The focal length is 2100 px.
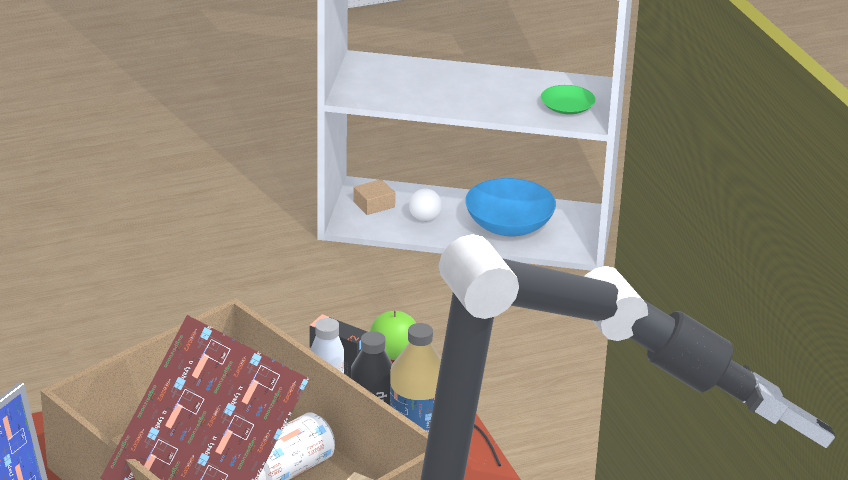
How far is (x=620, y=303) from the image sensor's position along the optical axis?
2267mm

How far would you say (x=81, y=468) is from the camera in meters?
2.536

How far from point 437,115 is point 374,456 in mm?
1567

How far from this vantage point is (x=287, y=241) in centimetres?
425.4

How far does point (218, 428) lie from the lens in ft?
8.061

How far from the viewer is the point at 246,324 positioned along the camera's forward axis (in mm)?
2702

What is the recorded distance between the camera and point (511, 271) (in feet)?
6.596

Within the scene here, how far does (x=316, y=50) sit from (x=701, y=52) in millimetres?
2425

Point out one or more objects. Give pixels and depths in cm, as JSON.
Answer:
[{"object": "jar", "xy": [299, 448], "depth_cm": 256.7}]

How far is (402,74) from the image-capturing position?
4.200 meters

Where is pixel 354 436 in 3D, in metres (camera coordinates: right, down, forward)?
(-0.086, 0.243, 2.605)

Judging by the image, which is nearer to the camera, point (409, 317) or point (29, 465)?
point (29, 465)

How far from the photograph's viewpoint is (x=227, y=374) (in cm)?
246.5

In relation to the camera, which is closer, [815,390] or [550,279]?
[550,279]

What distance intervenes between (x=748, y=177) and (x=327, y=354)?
571 millimetres

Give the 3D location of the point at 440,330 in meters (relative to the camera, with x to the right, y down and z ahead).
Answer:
(0.031, 0.173, 4.011)

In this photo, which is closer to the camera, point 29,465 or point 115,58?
point 29,465

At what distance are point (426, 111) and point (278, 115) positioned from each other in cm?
68.3
